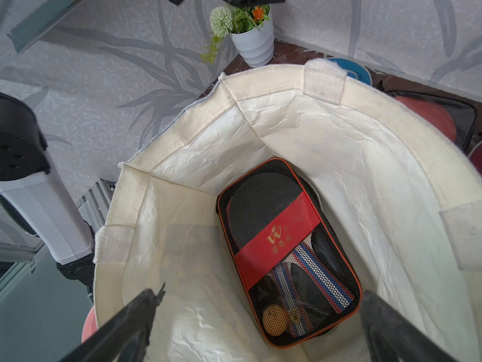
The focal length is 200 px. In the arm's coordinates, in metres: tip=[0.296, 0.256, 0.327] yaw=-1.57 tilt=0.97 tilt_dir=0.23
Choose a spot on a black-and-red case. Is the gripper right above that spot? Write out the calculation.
Black-and-red case: pixel (301, 284)
Where the gripper would land: (308, 295)
Gap right in the picture ~ -0.009 m
Gap up in the picture ~ 0.014 m
Picture right, in the arm's axes = (cos(yaw), sin(yaw)) = (cos(-1.57), sin(-1.57)) = (0.001, -1.000)
Picture up, in the arm's axes = (-sin(yaw), cos(yaw)) = (1.000, 0.001)
Move = gap right * picture right + gap up * picture up = -0.009 * (0.001, -1.000) + 0.014 * (1.000, 0.001) = (0.014, 0.009) m
Goal = tip + move = (0.296, 0.256) + (0.014, 0.009) = (0.310, 0.265) m
Distance to move = sqrt(0.014**2 + 0.009**2) = 0.017 m
Lined up (within 0.02 m)? 0.017 < 0.02, so yes
